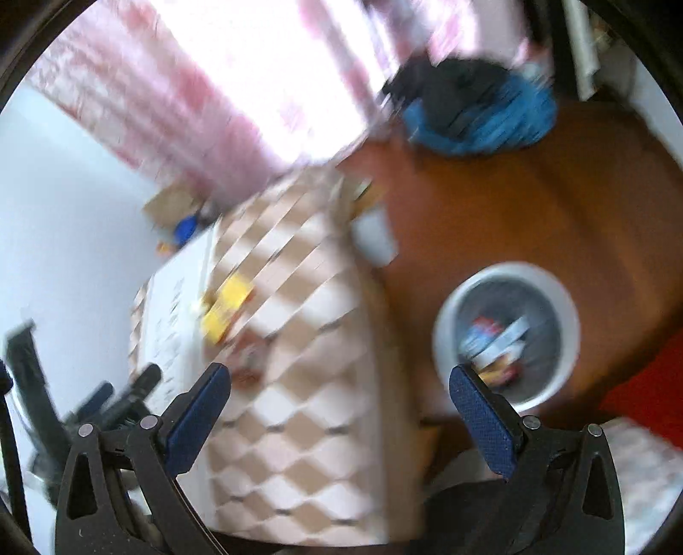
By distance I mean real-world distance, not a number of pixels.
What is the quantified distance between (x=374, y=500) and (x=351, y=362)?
161mm

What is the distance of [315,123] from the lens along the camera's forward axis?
2.709 ft

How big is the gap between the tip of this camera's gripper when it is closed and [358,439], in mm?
166

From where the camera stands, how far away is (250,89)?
27.32 inches

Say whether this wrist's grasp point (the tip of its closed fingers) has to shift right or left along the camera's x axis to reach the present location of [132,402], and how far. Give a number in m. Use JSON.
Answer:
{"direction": "left", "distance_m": 0.159}

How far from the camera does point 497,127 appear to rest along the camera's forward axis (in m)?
0.615

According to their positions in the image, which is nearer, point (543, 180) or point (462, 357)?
point (462, 357)

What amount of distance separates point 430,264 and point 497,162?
0.493m

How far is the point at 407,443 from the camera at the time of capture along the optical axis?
245mm

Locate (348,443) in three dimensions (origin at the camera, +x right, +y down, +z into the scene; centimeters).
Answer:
(1.0, 16.2, 24.6)

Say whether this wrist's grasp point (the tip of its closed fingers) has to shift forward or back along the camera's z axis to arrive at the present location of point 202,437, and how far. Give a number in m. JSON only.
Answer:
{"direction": "back", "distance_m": 0.053}

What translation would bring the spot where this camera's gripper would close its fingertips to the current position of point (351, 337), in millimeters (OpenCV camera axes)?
(13, 17, 165)

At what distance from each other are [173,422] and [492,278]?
463mm

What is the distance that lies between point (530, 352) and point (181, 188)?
1.342m

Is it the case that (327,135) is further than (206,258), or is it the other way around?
(327,135)

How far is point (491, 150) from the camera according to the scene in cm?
68.7

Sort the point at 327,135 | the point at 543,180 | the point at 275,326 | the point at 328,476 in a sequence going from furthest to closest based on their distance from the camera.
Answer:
the point at 327,135 → the point at 543,180 → the point at 275,326 → the point at 328,476

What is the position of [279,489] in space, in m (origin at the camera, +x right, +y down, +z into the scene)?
(-0.073, 0.246, 0.251)

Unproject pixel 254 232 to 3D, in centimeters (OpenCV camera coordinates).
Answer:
(-13.9, -9.5, 41.5)

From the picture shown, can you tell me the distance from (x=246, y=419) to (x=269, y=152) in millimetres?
1017

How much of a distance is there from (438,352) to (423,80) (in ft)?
2.719

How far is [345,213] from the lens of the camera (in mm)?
480

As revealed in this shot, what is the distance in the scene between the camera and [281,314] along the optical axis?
0.337 meters

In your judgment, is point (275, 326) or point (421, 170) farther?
point (421, 170)

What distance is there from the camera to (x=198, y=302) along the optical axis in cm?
41.4

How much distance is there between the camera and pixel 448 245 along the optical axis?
2.386 ft

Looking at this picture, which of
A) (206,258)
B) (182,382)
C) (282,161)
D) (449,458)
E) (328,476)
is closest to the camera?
(328,476)
